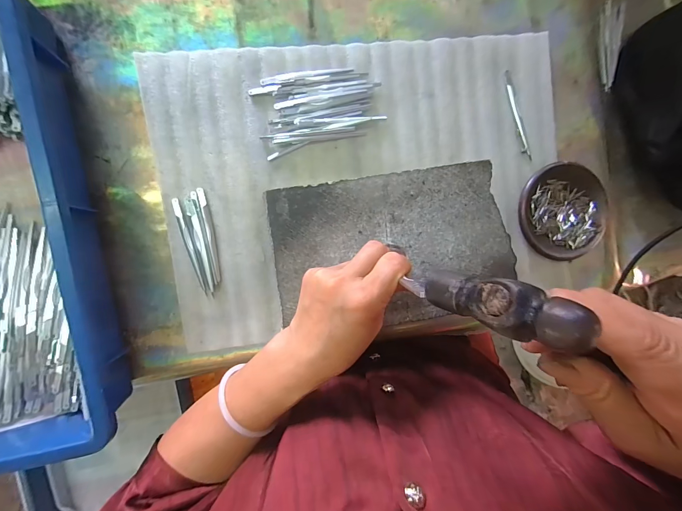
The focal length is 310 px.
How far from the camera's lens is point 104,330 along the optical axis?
0.290 meters

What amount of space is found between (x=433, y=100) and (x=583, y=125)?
0.198 meters

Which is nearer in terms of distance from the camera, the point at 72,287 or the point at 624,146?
the point at 72,287

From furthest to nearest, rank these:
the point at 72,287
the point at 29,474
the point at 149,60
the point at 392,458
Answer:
1. the point at 29,474
2. the point at 149,60
3. the point at 72,287
4. the point at 392,458

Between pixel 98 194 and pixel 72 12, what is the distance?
187 millimetres

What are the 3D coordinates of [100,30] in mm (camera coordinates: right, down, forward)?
(-251, -235, 322)

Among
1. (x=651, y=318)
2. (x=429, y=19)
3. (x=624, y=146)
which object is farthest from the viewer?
(x=624, y=146)

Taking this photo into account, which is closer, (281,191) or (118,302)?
(281,191)

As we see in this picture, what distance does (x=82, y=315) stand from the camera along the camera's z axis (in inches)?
10.45

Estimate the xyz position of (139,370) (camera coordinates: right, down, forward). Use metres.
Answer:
(-0.222, 0.126, 0.337)

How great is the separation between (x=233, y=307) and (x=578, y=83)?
0.491m

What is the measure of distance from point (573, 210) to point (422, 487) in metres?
0.358

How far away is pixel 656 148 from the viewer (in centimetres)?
36.7

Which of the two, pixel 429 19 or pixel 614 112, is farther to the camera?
pixel 614 112

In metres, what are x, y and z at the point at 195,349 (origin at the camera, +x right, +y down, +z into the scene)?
(-0.162, 0.104, 0.342)

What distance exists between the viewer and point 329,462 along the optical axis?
228mm

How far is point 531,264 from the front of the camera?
0.379 metres

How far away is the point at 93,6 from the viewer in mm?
319

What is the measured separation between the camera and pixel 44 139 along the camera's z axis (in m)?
0.254

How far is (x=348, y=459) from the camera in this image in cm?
22.5

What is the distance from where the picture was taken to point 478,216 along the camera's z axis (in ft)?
1.032

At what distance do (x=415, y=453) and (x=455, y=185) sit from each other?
23.9 centimetres

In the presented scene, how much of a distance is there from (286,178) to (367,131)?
0.345ft
